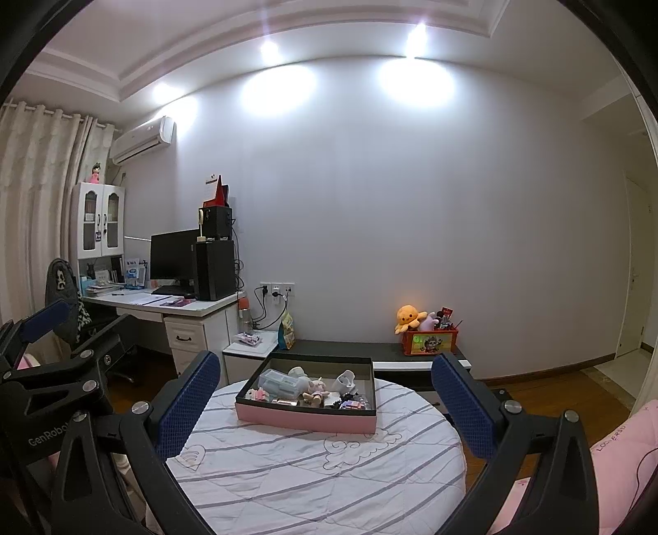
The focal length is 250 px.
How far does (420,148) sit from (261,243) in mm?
1234

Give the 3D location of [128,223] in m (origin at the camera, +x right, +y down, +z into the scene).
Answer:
(-1.875, -0.562, 1.866)

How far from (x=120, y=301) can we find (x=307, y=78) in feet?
6.937

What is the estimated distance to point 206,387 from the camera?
0.324 ft

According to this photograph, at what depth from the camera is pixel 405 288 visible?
1.536 meters

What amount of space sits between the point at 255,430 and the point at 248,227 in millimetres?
1448

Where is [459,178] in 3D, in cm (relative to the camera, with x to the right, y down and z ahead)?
(88.3, -67.3, 138.8)

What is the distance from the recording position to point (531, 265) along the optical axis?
1.360 meters

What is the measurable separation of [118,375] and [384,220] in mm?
2302

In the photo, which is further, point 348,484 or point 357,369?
point 357,369

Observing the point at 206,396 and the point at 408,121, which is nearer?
the point at 206,396

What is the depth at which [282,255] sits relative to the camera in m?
1.633

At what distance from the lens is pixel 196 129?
1.630 m

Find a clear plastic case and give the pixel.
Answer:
[280,381]

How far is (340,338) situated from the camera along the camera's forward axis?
1.647 metres

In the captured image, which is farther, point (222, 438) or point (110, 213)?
point (110, 213)

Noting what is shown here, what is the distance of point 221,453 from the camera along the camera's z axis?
1.105ft

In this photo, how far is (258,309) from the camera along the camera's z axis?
1702 millimetres
